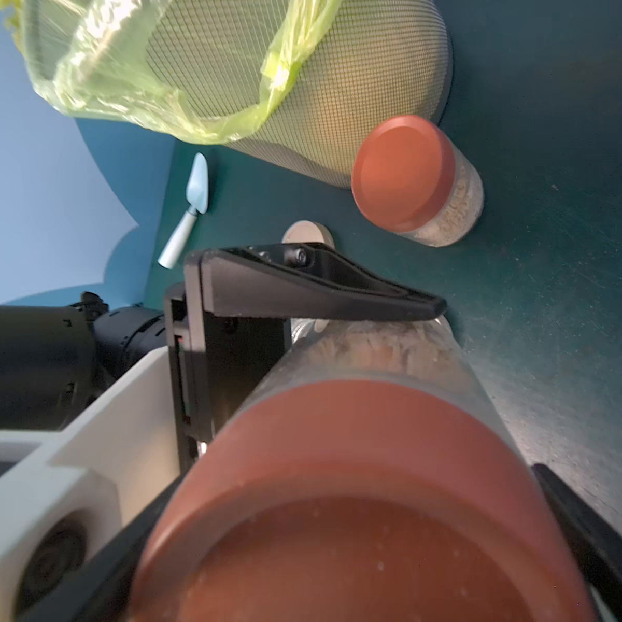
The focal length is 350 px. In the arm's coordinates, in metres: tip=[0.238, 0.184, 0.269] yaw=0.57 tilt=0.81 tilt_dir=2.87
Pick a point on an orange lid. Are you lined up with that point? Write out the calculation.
Orange lid: pixel (403, 167)
Spot straight below the gripper: (355, 490)
Gap right in the picture ≈ -0.058 m (measured in the arm's xy plane; from this camera angle, the point appears right of the landing spot)
Gap up in the picture ≈ 0.156 m
Picture right, in the arm's axes = (cos(yaw), sin(yaw)) = (cos(0.57), sin(0.57)) = (0.842, 0.540)
Picture up, in the arm's axes = (-sin(yaw), cos(yaw)) = (-0.540, 0.842)
Move = gap right × picture right + gap up × picture up = -0.058 × (0.842, 0.540) + 0.156 × (-0.540, 0.842) = (-0.133, 0.100) m
Target = tip + move = (0.238, 0.184) + (-0.133, 0.100) = (0.105, 0.284) m
Distance to move = √((-0.133)² + 0.100²) = 0.166 m
Lined up (within 0.02 m)? 0.166 ≥ 0.02, so no
